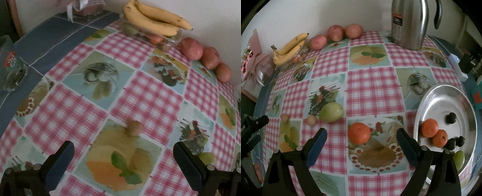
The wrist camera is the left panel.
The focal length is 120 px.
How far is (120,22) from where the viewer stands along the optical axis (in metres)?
0.354

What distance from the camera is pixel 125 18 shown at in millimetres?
276

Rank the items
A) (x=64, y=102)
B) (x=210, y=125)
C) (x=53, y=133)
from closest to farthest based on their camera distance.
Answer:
(x=53, y=133) < (x=64, y=102) < (x=210, y=125)

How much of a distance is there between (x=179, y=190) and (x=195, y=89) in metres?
0.237

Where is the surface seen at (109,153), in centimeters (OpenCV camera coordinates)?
(-1.7, 8.8, 17.4)

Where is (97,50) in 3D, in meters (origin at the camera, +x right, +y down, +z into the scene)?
(-0.057, -0.114, 0.269)

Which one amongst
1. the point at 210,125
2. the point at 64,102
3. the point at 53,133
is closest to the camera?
the point at 53,133

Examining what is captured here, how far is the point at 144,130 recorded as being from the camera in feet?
0.656

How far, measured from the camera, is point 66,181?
140 mm

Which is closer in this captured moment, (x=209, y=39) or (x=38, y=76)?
(x=38, y=76)

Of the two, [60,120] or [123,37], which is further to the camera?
[123,37]

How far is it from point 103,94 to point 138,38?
0.697 feet

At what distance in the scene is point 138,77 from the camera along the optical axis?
0.817ft

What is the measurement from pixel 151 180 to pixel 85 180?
10.8cm

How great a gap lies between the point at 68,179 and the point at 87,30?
0.370 metres

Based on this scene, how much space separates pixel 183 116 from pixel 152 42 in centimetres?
22.2

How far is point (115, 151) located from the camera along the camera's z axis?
17.7 centimetres

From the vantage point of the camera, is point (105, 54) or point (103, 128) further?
point (105, 54)

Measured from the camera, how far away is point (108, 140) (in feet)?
0.604

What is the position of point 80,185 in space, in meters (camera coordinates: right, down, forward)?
(-0.064, 0.135, 0.141)

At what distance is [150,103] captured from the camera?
22.6 centimetres

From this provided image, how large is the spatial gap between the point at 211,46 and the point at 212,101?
21.2 cm

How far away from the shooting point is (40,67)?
228 millimetres
